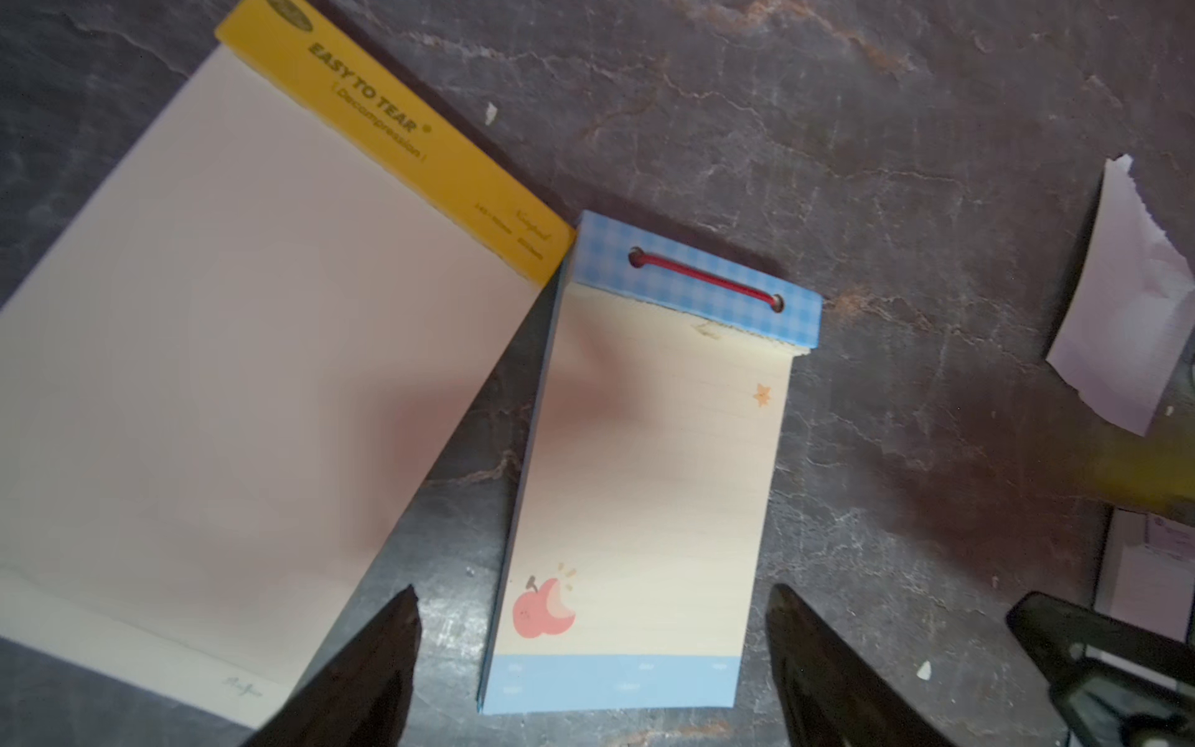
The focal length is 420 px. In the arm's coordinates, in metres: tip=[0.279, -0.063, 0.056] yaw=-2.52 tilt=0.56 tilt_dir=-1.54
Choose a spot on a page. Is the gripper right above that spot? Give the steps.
Page: at (620, 624)
Where the gripper would land: (554, 543)
Offset right in the picture ~ 0.022 m
Offset up in the picture ~ -0.028 m
Picture right, in the arm's axes = (cos(yaw), sin(yaw)) = (cos(-2.52), sin(-2.52)) = (-0.813, -0.582)
Picture up, in the arm's axes = (-sin(yaw), cos(yaw)) = (0.582, -0.813)
Move = offset right * picture right + offset up * picture up = 0.022 * (-0.813, -0.582) + (-0.028) * (0.582, -0.813) = (-0.034, 0.010) m
Target = tip + move = (0.279, -0.063) + (-0.034, 0.010) = (0.245, -0.053) m
Length of the move = sqrt((-0.034)**2 + 0.010**2) = 0.035 m
Lined up (within 0.02 m)? 0.035 >= 0.02, so no
